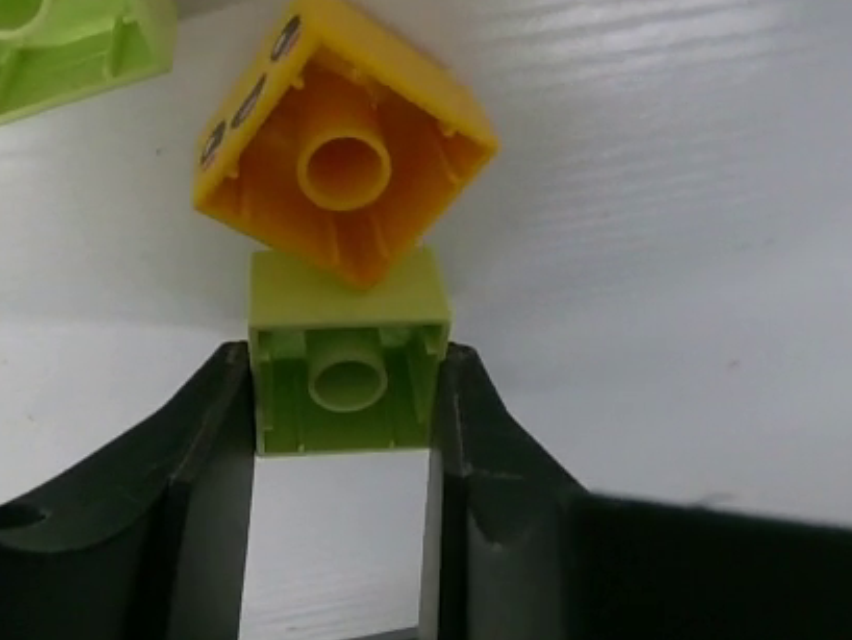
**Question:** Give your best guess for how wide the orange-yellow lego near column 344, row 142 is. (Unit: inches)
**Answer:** 1.4

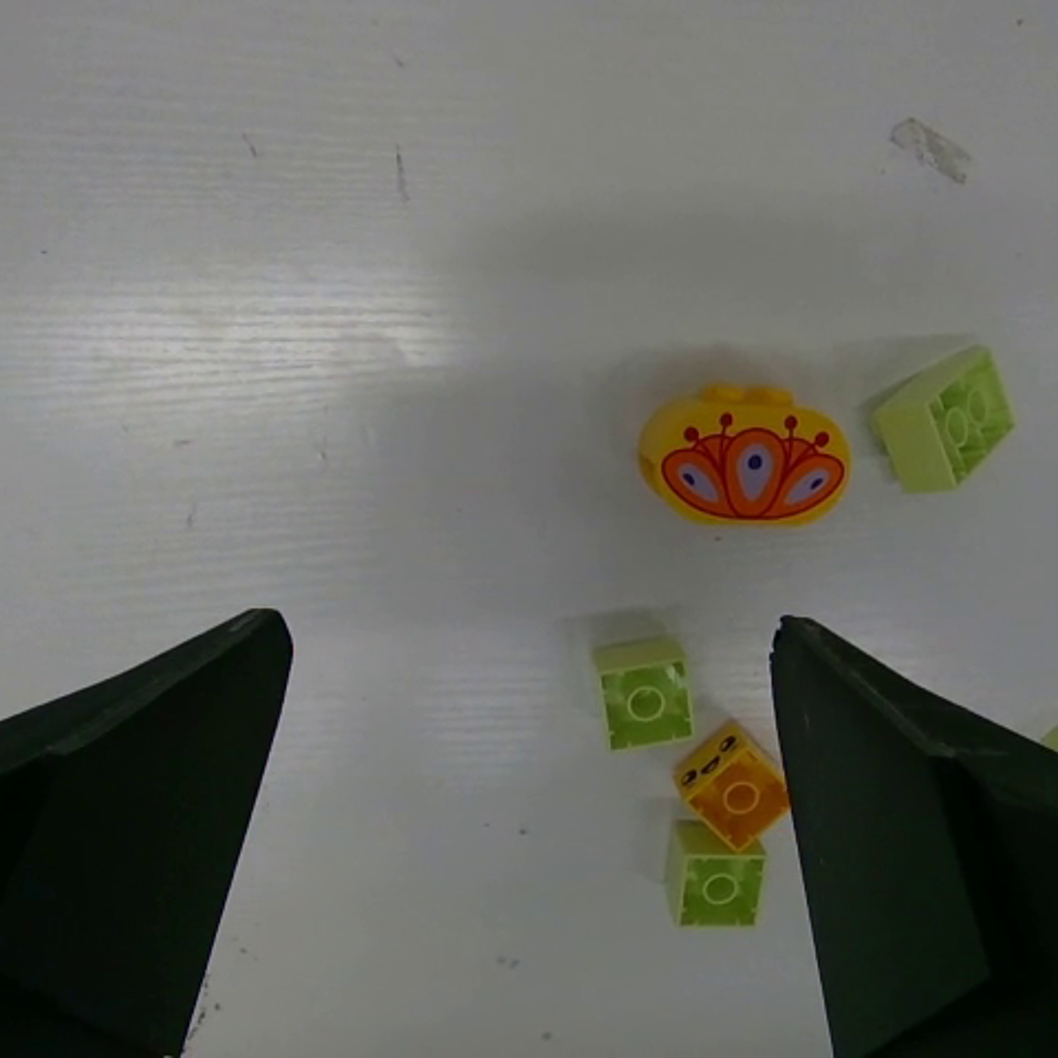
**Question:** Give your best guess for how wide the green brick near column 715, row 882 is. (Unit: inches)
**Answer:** 1.4

